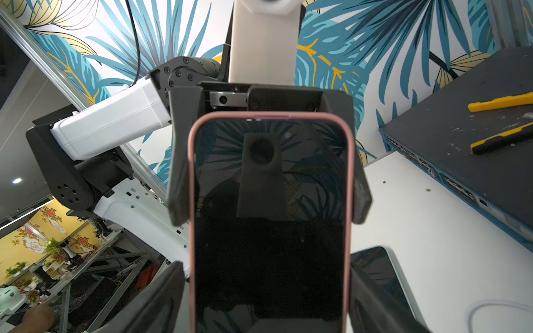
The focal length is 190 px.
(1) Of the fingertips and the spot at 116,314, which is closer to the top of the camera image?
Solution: The fingertips are nearer the top of the camera image than the spot at 116,314.
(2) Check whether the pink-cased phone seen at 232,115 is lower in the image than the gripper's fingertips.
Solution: No.
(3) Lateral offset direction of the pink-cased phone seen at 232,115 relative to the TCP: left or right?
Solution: Easy: left.
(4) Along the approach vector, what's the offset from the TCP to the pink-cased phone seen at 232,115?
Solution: 0.02 m or so.
